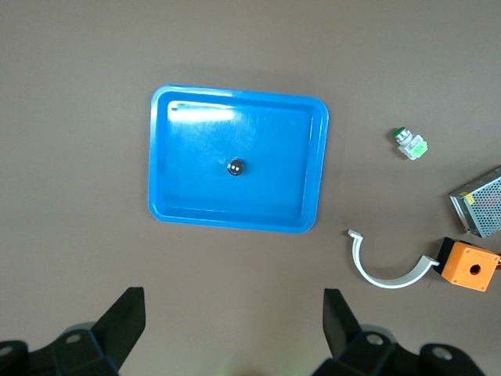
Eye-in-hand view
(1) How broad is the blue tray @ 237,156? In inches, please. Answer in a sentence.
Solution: The blue tray @ 237,156 measures 13 inches across.
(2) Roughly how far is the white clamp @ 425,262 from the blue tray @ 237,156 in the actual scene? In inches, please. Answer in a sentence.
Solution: The estimated distance from the blue tray @ 237,156 to the white clamp @ 425,262 is 18 inches.
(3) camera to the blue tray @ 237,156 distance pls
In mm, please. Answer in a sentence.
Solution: The blue tray @ 237,156 is at a depth of 607 millimeters.
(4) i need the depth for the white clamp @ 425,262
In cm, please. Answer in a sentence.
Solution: The white clamp @ 425,262 sits 63 centimeters from the camera.
